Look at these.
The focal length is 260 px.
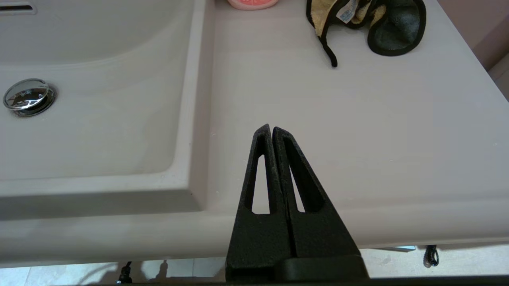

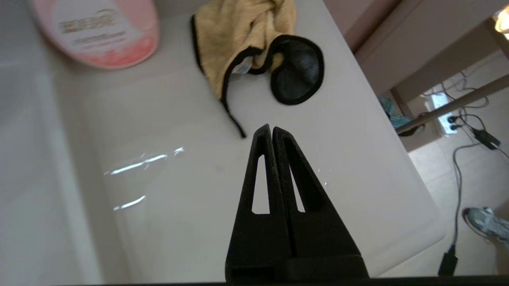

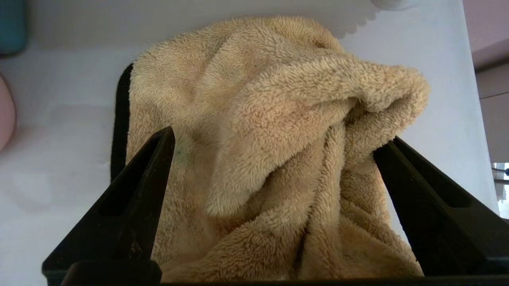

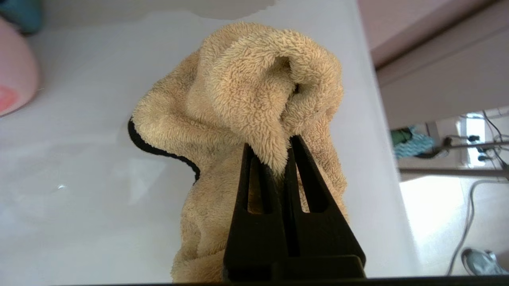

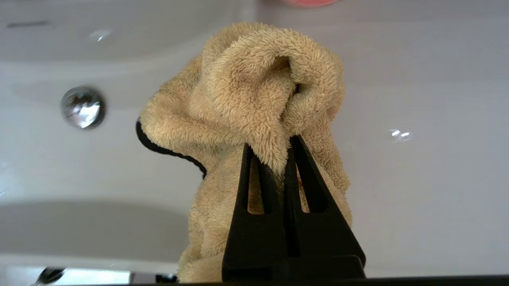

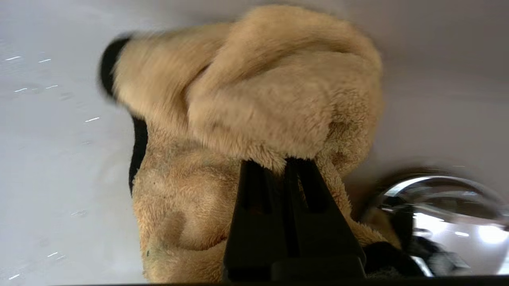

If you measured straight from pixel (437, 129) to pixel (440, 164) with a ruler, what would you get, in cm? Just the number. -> 1.8
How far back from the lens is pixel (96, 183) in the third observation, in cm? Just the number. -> 12.6
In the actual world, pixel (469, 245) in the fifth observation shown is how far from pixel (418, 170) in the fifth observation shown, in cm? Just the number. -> 10.6
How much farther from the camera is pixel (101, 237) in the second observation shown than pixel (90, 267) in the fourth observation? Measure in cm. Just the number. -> 7.7
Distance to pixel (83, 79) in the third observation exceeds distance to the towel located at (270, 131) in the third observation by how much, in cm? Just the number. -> 3.8
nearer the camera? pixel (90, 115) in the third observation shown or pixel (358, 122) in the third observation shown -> pixel (358, 122) in the third observation shown
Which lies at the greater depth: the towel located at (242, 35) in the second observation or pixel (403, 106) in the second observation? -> pixel (403, 106) in the second observation
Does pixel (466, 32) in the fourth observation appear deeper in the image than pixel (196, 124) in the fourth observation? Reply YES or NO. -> YES
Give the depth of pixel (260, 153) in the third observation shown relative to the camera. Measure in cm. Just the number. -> 9.2
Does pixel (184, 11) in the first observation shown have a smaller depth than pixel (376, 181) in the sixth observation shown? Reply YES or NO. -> NO
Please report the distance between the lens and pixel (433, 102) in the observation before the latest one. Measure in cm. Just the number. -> 28.7
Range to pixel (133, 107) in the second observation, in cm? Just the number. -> 29.8
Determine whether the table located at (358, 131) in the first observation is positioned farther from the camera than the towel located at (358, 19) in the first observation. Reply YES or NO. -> NO
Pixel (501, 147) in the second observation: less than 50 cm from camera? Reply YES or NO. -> NO
